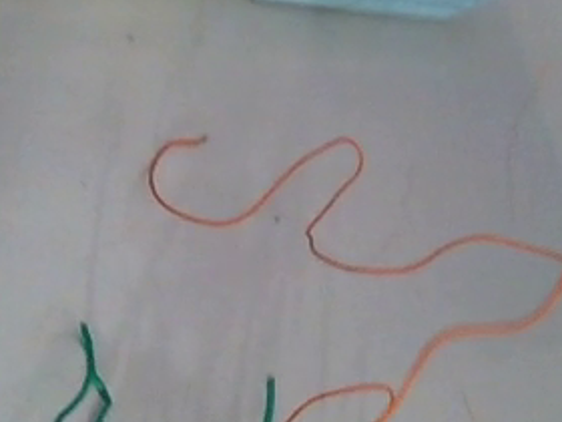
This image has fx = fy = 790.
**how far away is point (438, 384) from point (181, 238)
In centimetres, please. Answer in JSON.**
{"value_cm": 18.2}

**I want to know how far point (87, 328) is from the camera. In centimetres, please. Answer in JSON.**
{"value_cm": 31.3}

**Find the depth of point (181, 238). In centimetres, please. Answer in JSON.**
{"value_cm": 35.8}

